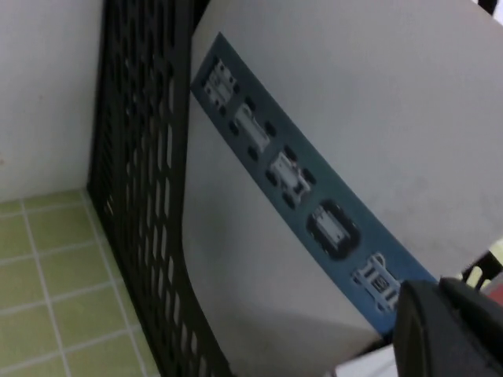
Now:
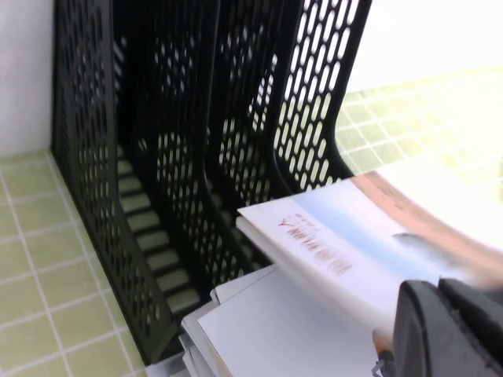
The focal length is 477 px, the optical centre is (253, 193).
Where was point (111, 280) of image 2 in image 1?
[160, 362]
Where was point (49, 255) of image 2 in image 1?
[81, 326]
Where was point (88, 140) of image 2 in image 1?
[140, 177]
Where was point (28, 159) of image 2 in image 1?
[61, 200]
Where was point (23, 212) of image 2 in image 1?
[52, 268]
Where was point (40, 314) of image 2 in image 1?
out of view
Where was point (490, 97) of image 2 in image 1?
out of view
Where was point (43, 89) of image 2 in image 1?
[84, 115]
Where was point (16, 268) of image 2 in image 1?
[40, 343]
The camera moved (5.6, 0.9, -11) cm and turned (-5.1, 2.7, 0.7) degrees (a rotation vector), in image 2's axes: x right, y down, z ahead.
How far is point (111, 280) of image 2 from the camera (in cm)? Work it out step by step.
Match in image 1: (160, 362)
Lens distortion: small
Corrected for the turn = (160, 362) rotated by (5.1, -2.7, -0.7) degrees = (141, 318)
Disparity in y = 318 - 280 = 38 px
Pixels from centre = 318 - 193 = 125 px
Depth = (focal length × move down - pixels from centre × move ahead) / disparity = (477 × 0.9 - 125 × (-11)) / 38 = (429.3 - (-1375)) / 38 = 1804.3 / 38 = 47.5 cm
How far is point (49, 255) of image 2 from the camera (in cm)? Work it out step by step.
Match in image 1: (81, 326)
Lens distortion: small
Corrected for the turn = (81, 326) rotated by (5.1, -2.7, -0.7) degrees = (60, 285)
Disparity in y = 285 - 255 = 30 px
Pixels from centre = 285 - 193 = 92 px
Depth = (focal length × move down - pixels from centre × move ahead) / disparity = (477 × 0.9 - 92 × (-11)) / 30 = (429.3 - (-1012)) / 30 = 1441.3 / 30 = 48.0 cm
